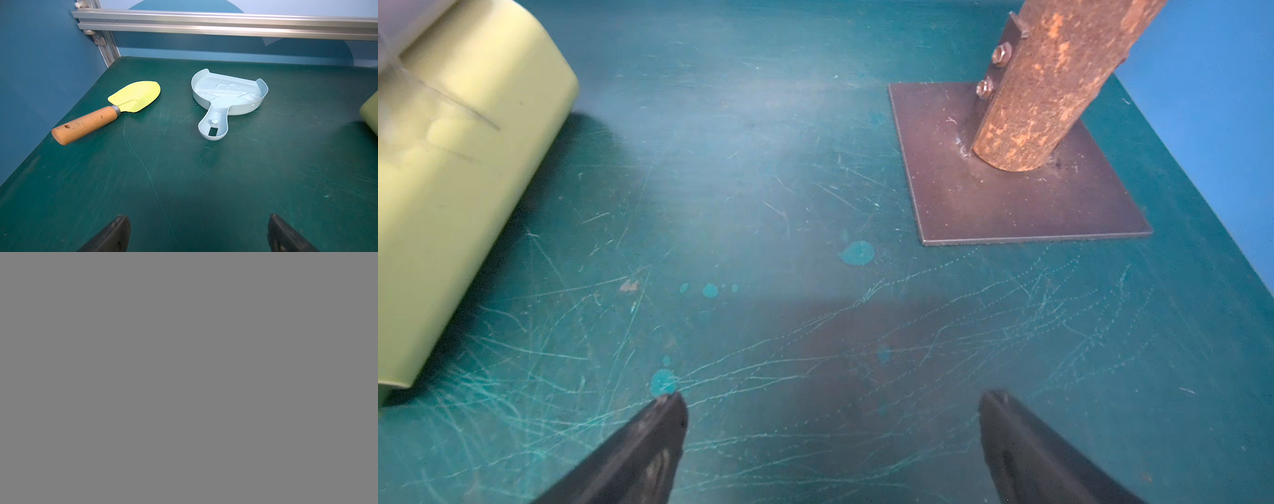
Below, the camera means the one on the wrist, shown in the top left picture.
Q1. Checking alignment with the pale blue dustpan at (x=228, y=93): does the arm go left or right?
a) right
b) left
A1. a

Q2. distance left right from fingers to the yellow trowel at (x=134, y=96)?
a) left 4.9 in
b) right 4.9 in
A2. a

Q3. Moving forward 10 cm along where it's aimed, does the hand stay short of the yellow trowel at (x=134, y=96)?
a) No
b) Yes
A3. b

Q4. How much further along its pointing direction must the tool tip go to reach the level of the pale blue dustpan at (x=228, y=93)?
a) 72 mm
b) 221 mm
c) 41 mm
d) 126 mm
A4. b

